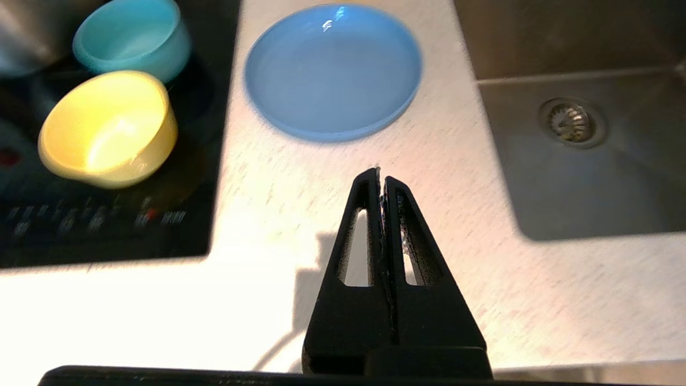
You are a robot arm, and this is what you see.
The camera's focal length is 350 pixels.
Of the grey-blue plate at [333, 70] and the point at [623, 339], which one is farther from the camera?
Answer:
grey-blue plate at [333, 70]
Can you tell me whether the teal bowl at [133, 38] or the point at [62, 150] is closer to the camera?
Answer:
point at [62, 150]
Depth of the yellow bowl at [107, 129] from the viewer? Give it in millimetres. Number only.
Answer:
382
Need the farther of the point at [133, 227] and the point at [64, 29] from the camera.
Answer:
point at [64, 29]
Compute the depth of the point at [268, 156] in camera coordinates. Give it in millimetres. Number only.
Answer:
373
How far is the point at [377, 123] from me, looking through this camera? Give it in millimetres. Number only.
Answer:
362
